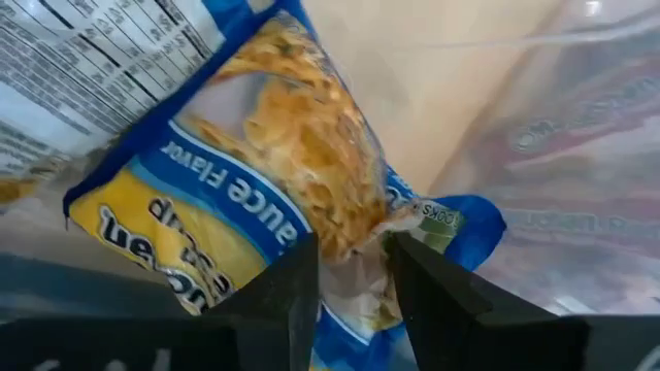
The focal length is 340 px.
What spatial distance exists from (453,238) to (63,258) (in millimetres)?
152

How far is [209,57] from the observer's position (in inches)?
4.45

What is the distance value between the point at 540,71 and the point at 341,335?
0.577 ft

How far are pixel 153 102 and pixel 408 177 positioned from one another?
0.421ft

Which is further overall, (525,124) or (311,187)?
(525,124)

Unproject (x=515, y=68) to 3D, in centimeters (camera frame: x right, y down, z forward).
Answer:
(10.0, -6.3, 17.7)

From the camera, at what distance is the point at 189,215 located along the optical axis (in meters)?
0.10

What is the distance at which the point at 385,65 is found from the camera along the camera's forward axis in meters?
0.15

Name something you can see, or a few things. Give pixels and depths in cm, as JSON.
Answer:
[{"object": "blue-and-yellow noodle packet", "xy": [258, 196], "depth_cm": 10.2}]

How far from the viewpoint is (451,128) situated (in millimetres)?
180

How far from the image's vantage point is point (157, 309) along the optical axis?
15.2 cm

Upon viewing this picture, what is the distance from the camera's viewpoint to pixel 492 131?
19.1cm

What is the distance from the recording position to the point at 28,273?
0.13 metres

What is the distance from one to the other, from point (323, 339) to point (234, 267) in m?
0.04

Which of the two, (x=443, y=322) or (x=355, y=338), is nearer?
(x=443, y=322)

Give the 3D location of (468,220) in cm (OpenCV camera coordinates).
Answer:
(4.6, 1.1, 10.9)

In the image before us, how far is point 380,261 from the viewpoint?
107 mm

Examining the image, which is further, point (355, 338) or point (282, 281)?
point (355, 338)
